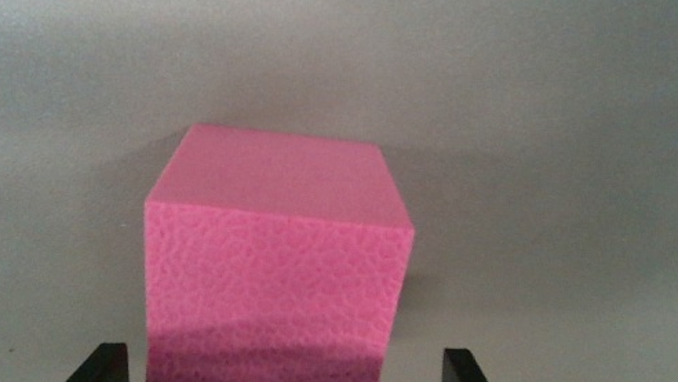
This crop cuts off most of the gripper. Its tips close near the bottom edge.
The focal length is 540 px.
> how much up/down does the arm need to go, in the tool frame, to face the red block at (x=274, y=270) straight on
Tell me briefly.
The red block at (x=274, y=270) is 4.3 centimetres up.
